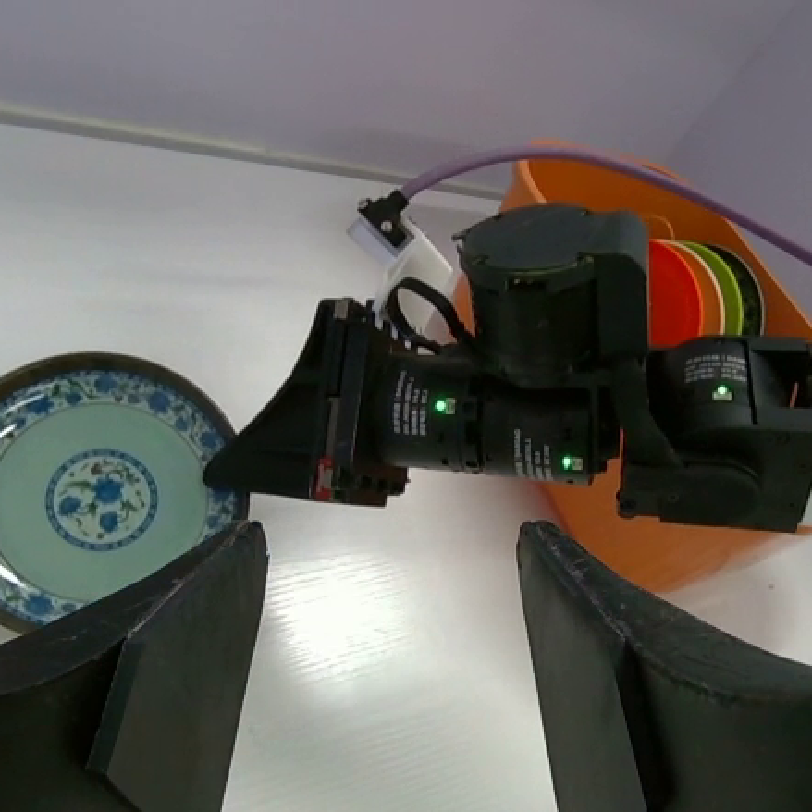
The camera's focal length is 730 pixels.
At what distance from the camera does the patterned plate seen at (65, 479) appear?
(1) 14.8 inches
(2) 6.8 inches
1
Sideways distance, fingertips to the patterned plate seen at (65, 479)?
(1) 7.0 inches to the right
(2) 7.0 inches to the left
2
